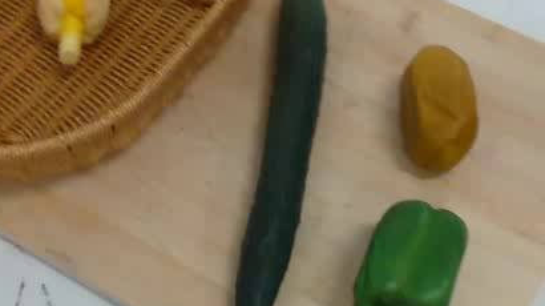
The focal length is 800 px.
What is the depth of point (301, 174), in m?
0.574
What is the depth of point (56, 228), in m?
0.592
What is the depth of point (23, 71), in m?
0.640
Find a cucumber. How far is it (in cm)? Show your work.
Pixel: (303, 28)
Endpoints: (259, 179), (305, 186)
Apparent span = sqrt((305 - 259)^2 + (186 - 179)^2) = 47 px
Physical span: about 3.3 cm
Distance from the camera = focal length * physical span / apparent span = 800 * 3.3 / 47 = 56.2 cm
